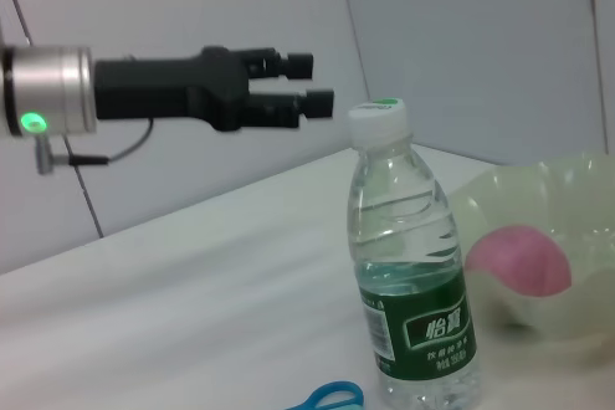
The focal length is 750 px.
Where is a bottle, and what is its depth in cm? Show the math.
Position in the image: (413, 286)
Endpoints: (354, 271), (459, 250)
Span in the image = √((459 - 354)² + (271 - 250)²) = 107 px
True span ≈ 5.7 cm
Depth = focal length × true span / span in the image = 750 × 5.7 / 107 = 40.0 cm
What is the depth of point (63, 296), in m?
0.712
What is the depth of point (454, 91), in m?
0.810
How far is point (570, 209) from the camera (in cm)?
58.1
